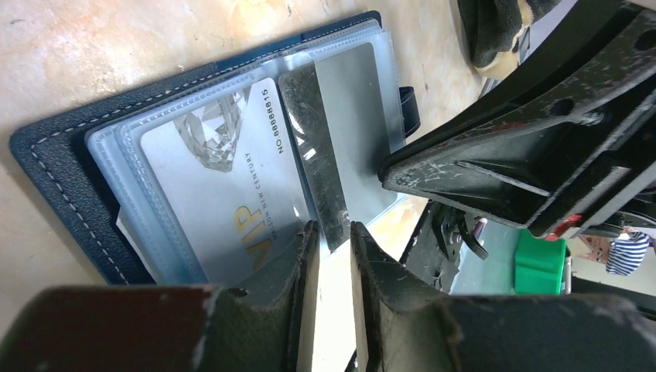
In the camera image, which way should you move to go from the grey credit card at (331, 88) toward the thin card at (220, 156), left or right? left
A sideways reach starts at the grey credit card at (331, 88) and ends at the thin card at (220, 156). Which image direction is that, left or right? left
